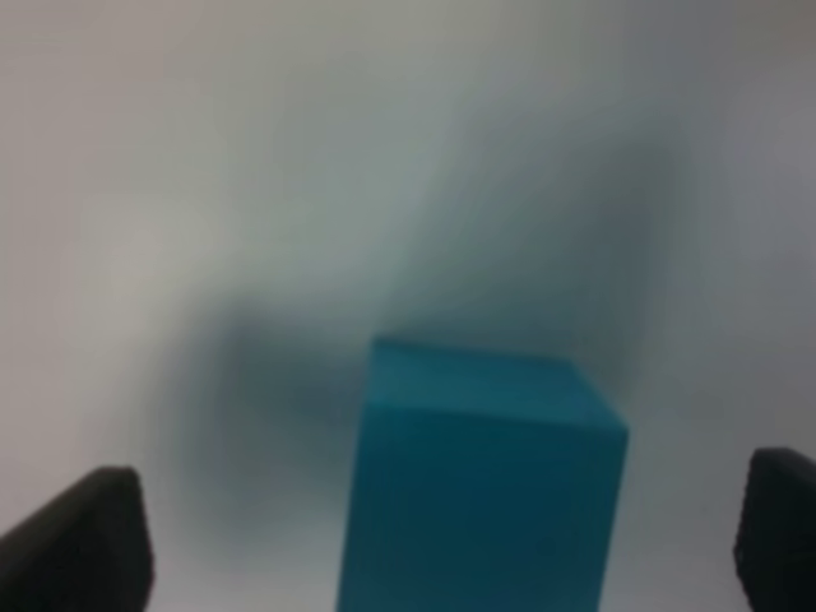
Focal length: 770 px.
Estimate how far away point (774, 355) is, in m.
0.147
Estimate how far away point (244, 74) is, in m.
0.139
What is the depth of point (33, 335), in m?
0.143
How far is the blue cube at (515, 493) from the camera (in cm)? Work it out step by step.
Real size: about 3.6 cm
Edges: (353, 473), (615, 506)
Size in the image = sqrt((615 - 353)^2 + (506 - 473)^2) = 264 px
Depth = focal length * real size / size in the image = 770 * 3.6 / 264 = 10.5 cm
